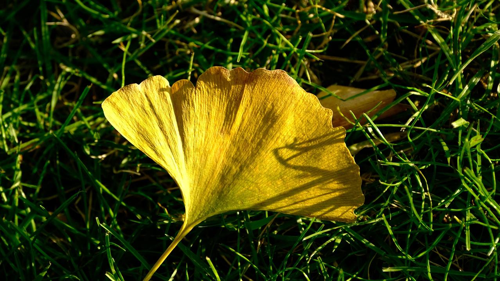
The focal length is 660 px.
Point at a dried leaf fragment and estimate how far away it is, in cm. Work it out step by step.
Location: (357, 104)
Opposite edges: (319, 102), (404, 108)
Apparent size = sqrt((404 - 319)^2 + (108 - 102)^2) = 85 px
Real size ≈ 2.3 cm
Depth = focal length * real size / apparent size = 660 * 2.3 / 85 = 17.9 cm
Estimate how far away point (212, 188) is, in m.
0.15
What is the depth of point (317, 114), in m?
0.15
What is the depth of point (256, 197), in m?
0.15
